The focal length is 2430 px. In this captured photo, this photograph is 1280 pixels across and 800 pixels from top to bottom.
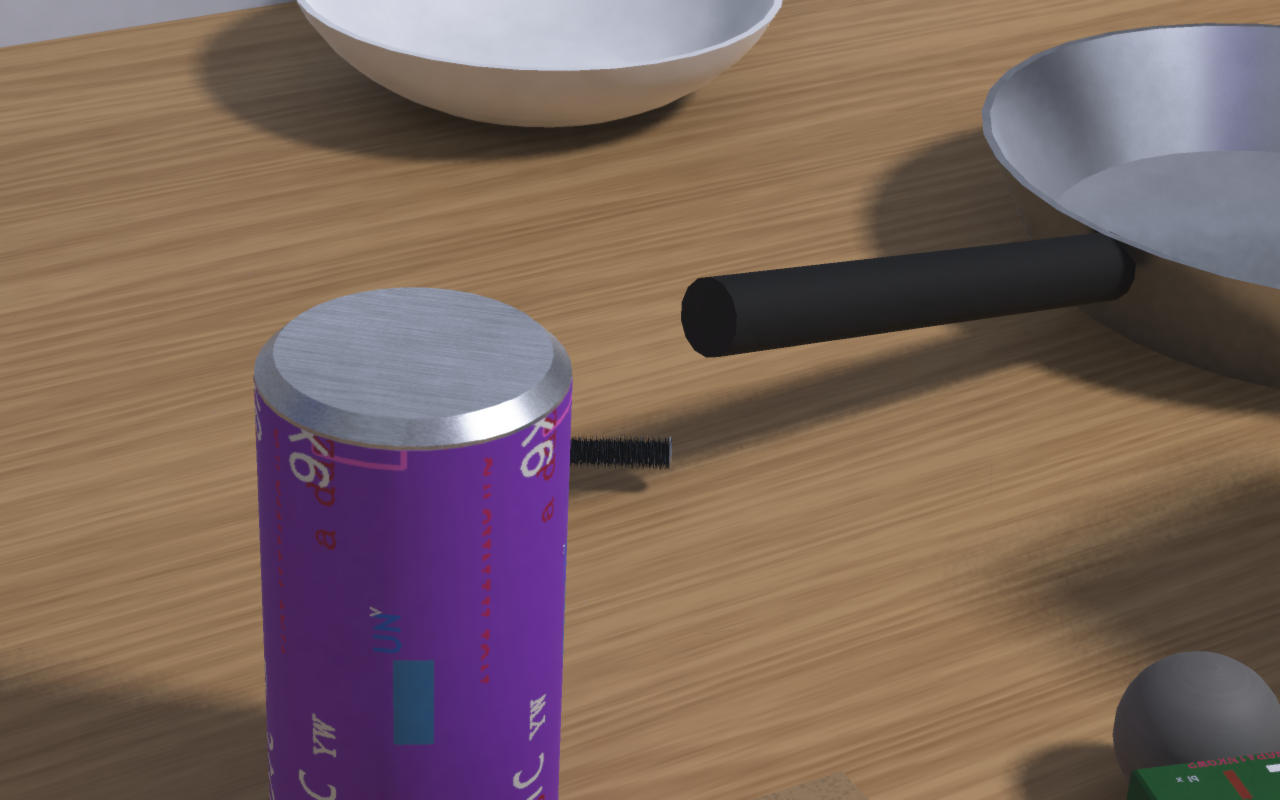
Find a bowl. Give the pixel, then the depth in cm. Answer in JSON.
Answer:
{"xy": [541, 45], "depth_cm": 98.9}

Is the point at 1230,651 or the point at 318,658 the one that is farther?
the point at 1230,651

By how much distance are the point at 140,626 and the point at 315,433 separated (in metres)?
0.165

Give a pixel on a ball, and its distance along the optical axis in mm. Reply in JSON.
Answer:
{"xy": [1194, 713], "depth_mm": 553}

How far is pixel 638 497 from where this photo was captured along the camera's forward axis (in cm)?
69.2

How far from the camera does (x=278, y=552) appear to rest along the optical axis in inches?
19.94

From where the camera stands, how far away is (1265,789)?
52.3 centimetres

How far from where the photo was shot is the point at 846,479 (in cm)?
70.6

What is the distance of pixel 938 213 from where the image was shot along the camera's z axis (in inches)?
34.32

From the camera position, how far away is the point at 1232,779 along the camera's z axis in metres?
0.525

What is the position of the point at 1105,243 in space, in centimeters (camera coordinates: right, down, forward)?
(14.3, -4.8, 74.9)

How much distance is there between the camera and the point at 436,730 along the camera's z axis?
1.683ft

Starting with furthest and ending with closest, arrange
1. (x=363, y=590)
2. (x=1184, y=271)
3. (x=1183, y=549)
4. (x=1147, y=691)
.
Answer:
1. (x=1184, y=271)
2. (x=1183, y=549)
3. (x=1147, y=691)
4. (x=363, y=590)

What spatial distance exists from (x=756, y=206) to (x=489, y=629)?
38.9 cm

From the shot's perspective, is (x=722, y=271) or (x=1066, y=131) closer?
(x=722, y=271)

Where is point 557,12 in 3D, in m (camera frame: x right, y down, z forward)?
(-0.034, -0.161, 1.010)

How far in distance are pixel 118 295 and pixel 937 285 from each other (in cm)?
27.0

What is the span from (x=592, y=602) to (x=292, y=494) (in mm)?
165

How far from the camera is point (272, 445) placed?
1.624ft
